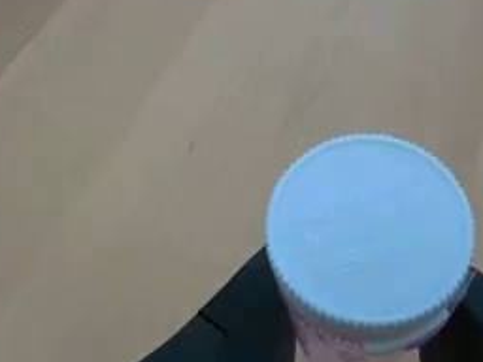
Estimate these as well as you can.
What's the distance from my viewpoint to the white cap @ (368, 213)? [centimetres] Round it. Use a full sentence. From the lens, the white cap @ (368, 213) is about 8 centimetres away.
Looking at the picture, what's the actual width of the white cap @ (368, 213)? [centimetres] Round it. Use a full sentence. The physical width of the white cap @ (368, 213) comes out to 3 centimetres.
